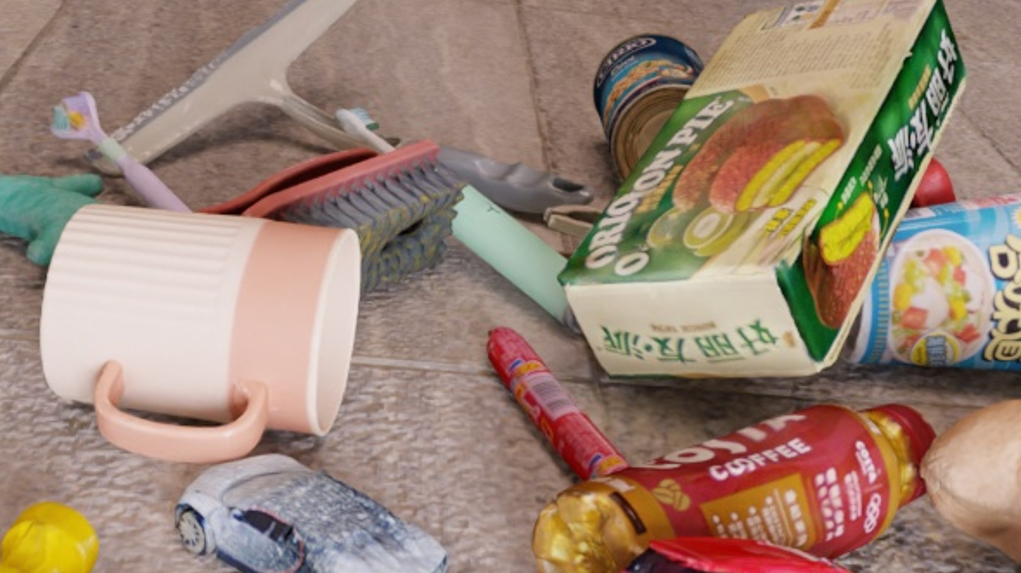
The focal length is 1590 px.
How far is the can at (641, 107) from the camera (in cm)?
97.2
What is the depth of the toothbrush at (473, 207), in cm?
81.9
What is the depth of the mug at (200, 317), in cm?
61.7
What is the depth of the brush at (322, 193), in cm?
75.3
